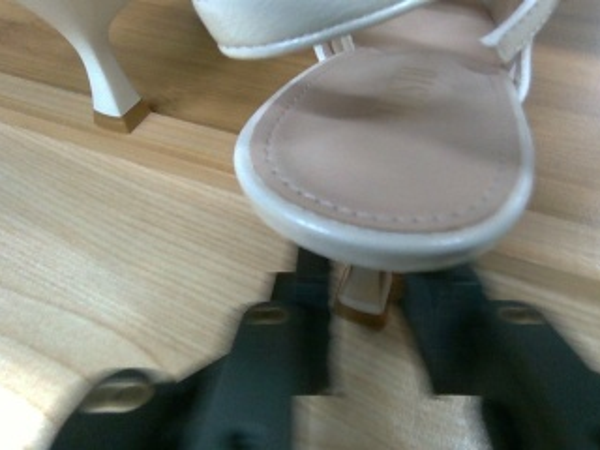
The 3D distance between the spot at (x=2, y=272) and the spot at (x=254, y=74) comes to 11.9 cm.
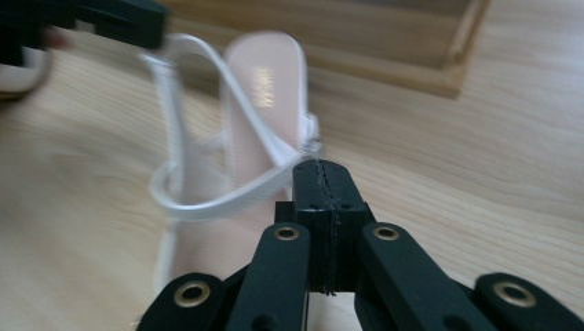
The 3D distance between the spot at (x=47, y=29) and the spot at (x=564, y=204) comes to 29.2 cm.
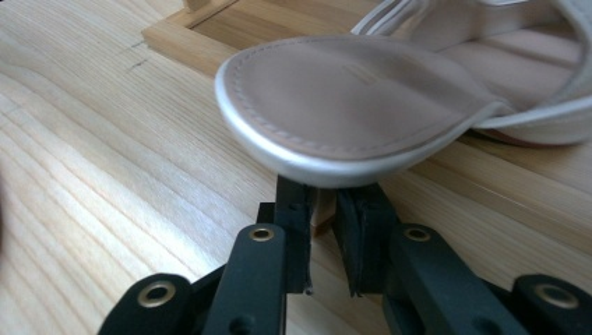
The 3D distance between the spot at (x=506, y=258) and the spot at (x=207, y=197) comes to 11.8 cm.
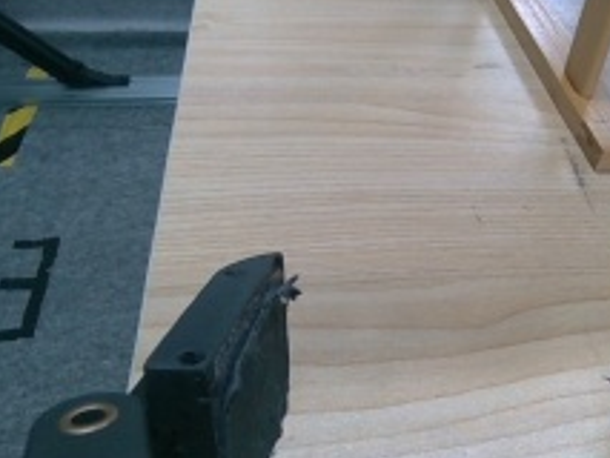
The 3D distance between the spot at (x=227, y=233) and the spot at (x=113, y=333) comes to 74.7 cm.
